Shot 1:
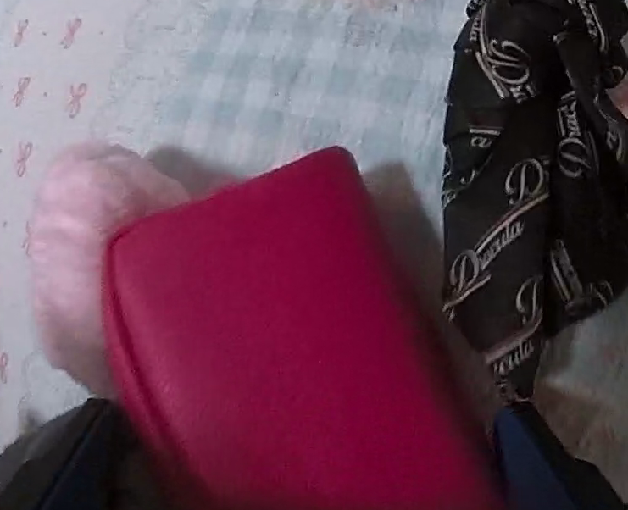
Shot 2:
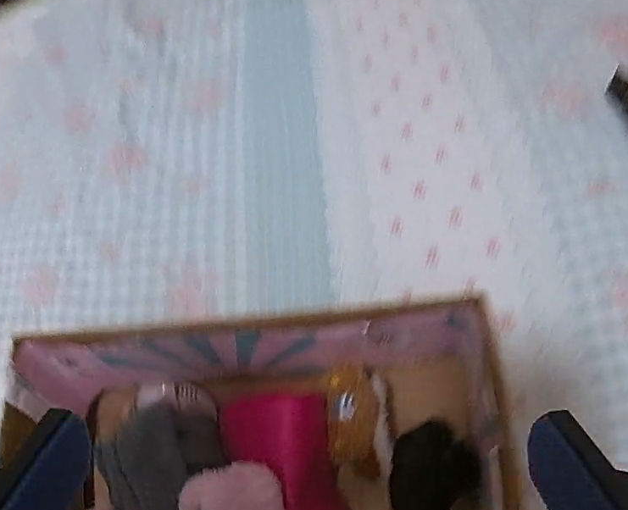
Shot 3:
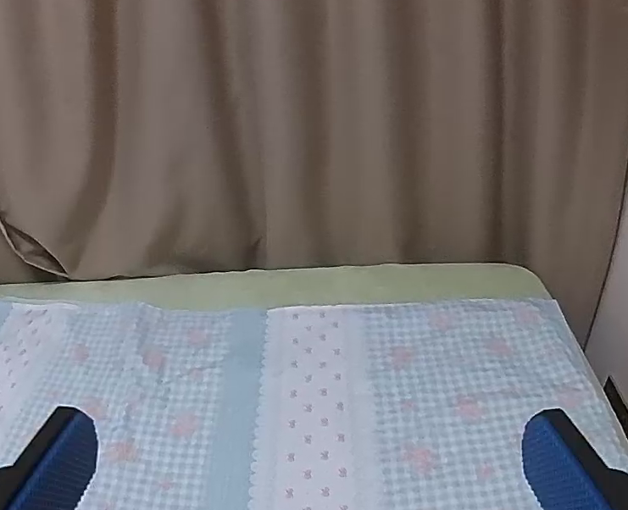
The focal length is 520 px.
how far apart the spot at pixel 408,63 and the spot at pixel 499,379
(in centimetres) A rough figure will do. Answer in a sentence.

In the real scene, the spot at pixel 408,63 and the spot at pixel 499,379 are separated by 58cm, point to point.

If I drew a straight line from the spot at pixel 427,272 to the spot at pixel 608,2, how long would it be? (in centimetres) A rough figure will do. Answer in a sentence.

The spot at pixel 608,2 lies at a distance from the spot at pixel 427,272 of about 68cm.

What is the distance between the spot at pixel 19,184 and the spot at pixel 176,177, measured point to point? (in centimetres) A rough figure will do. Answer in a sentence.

The spot at pixel 19,184 and the spot at pixel 176,177 are 33cm apart.

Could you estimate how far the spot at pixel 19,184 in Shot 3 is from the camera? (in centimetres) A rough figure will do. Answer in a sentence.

Measured from the camera, the spot at pixel 19,184 in Shot 3 is 92cm away.

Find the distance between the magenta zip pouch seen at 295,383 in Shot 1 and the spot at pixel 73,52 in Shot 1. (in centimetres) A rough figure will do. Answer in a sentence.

As the crow flies, the magenta zip pouch seen at 295,383 in Shot 1 to the spot at pixel 73,52 in Shot 1 is 17cm.

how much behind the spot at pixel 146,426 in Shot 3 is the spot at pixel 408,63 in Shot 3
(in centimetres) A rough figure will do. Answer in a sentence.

The depth of the spot at pixel 408,63 in Shot 3 exceeds that of the spot at pixel 146,426 in Shot 3 by 19cm.

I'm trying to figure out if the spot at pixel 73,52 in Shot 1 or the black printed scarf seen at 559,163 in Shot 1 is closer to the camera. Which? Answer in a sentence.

Between the spot at pixel 73,52 in Shot 1 and the black printed scarf seen at 559,163 in Shot 1, the lens is nearest to the black printed scarf seen at 559,163 in Shot 1.

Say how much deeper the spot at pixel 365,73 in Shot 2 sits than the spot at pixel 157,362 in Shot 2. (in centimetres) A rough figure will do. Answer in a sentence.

Compared with the spot at pixel 157,362 in Shot 2, the spot at pixel 365,73 in Shot 2 is farther from the lens by 13cm.

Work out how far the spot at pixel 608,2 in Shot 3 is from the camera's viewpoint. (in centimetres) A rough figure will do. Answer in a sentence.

In camera coordinates, the spot at pixel 608,2 in Shot 3 has a depth of 83cm.

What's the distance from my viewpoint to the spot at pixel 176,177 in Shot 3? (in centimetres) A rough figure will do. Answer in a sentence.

The spot at pixel 176,177 in Shot 3 is at a depth of 96cm.

